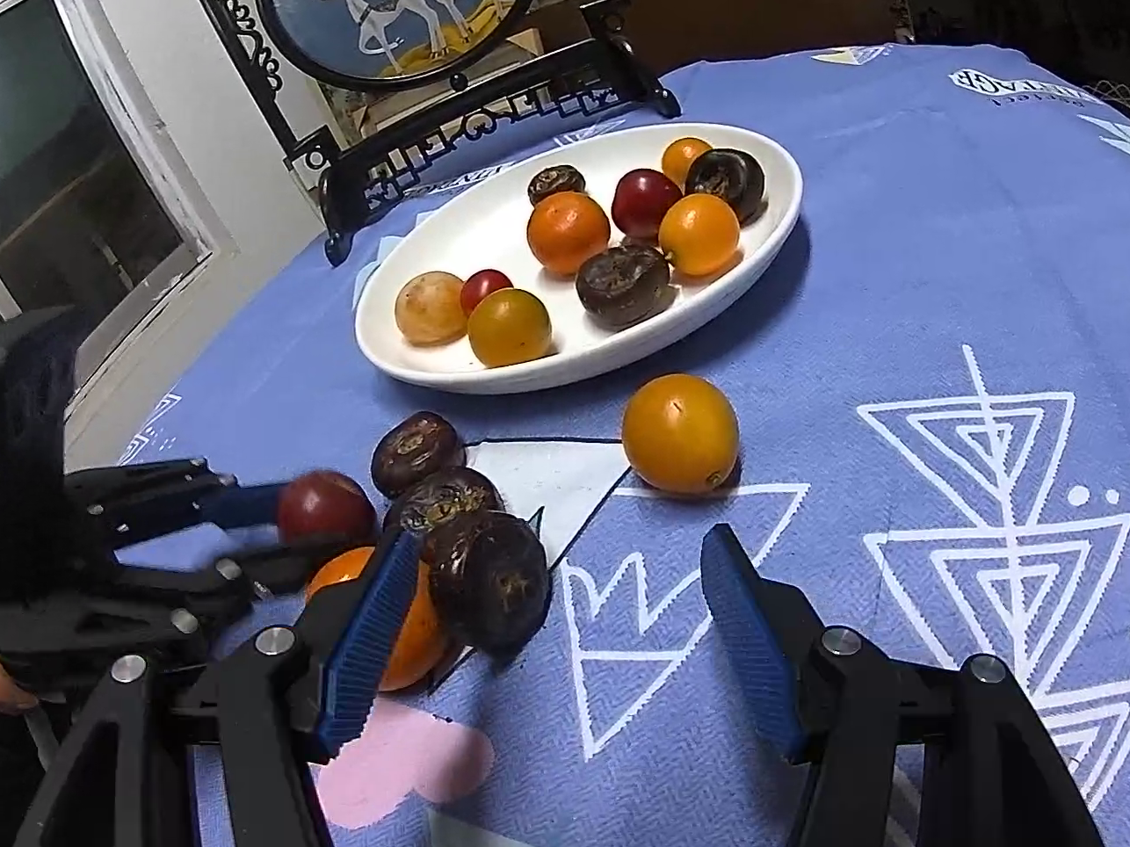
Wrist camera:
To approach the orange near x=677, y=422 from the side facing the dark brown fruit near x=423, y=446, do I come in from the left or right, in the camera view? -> left
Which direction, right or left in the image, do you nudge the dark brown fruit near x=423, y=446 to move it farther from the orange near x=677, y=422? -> left
